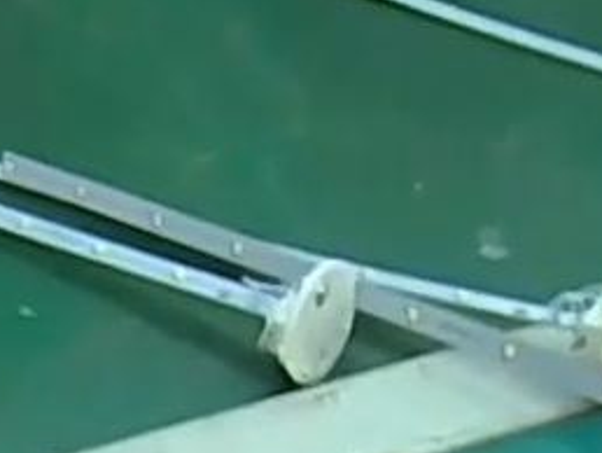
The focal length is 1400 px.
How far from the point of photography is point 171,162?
1.766 feet

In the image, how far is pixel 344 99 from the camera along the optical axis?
57.2cm

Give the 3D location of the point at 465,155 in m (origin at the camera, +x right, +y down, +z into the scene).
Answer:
(0.063, -0.027, 0.547)

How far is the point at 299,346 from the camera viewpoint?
42.7 cm

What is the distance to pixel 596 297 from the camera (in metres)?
0.43

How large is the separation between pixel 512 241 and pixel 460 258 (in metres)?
0.02

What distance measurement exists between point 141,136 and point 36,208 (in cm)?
6.9

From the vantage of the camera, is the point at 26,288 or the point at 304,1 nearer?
the point at 26,288

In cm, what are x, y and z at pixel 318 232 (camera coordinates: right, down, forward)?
(0.6, 0.2, 51.0)

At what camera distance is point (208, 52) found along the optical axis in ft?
1.96

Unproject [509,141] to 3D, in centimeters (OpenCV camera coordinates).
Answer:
(8.1, -3.3, 55.6)

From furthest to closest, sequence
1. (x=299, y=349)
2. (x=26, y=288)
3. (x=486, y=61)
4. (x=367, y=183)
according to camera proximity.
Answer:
(x=486, y=61) → (x=367, y=183) → (x=26, y=288) → (x=299, y=349)

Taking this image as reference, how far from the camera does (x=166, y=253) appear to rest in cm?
47.5

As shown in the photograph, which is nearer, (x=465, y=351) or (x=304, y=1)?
(x=465, y=351)

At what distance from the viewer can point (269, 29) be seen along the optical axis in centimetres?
61.1

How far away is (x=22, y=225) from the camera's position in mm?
489

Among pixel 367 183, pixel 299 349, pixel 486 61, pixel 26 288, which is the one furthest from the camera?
pixel 486 61

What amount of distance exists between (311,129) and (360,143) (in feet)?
0.07

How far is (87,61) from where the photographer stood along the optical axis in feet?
1.94

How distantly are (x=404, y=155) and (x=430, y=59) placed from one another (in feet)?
0.22

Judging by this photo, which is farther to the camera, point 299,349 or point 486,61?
point 486,61

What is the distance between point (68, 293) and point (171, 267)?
0.04 m
